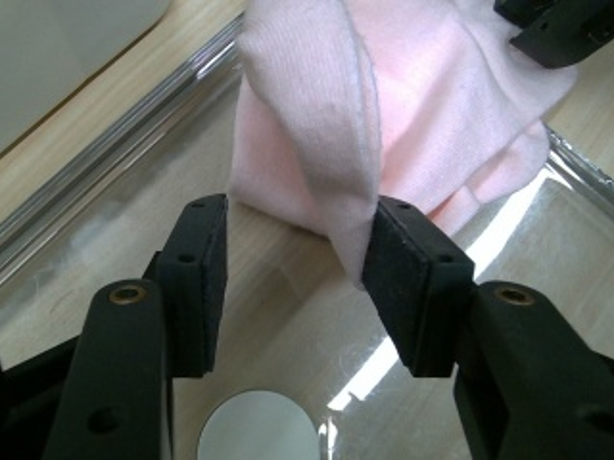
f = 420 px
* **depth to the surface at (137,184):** 13.3 centimeters
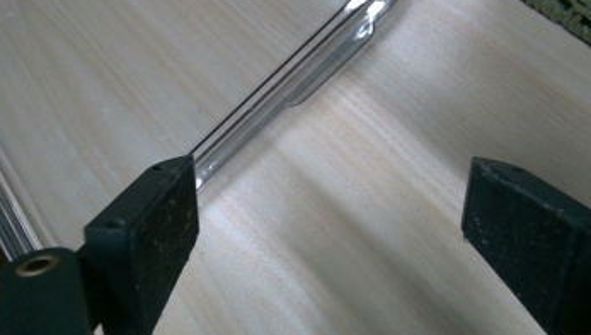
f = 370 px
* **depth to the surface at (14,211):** 16.5 centimeters
